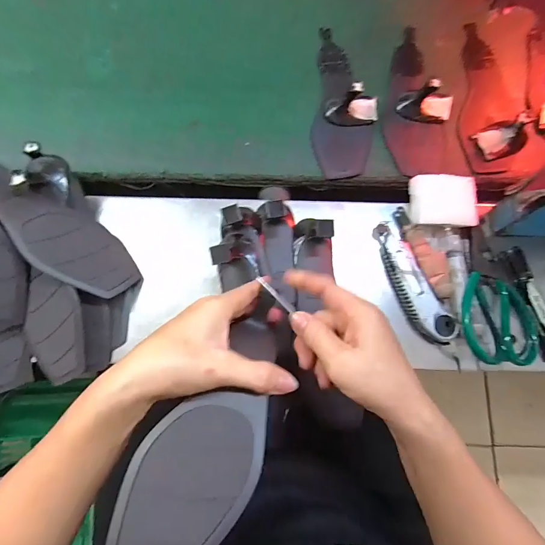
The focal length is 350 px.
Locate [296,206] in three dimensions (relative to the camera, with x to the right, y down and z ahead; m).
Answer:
(0.030, -0.083, 0.438)

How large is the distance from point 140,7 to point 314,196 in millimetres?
390

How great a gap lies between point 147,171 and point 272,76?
226 millimetres

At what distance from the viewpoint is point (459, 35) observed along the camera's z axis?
0.520m

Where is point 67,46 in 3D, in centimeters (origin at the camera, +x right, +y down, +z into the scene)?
(-29.0, -32.0, 49.3)

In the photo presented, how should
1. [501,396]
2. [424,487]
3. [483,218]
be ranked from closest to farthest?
[424,487] → [483,218] → [501,396]

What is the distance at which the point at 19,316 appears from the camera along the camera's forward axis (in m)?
0.370

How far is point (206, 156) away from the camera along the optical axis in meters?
0.483

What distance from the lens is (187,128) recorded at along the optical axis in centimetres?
48.3

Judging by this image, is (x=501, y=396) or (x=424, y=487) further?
(x=501, y=396)

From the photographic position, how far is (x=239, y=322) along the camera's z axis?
32.9 cm

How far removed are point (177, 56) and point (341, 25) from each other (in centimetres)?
24.9

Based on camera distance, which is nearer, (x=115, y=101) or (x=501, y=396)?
(x=115, y=101)

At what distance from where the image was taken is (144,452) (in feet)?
0.787

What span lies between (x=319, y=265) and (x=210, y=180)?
0.611 ft

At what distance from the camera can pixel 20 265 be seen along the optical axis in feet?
1.168

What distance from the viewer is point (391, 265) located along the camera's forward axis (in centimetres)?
40.3

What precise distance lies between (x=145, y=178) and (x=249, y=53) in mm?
242

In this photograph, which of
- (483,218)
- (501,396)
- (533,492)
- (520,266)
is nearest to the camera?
(520,266)

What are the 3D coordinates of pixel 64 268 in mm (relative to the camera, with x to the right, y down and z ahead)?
(-211, -4, 354)

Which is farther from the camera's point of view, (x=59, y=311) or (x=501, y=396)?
(x=501, y=396)

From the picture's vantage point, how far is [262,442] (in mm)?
246
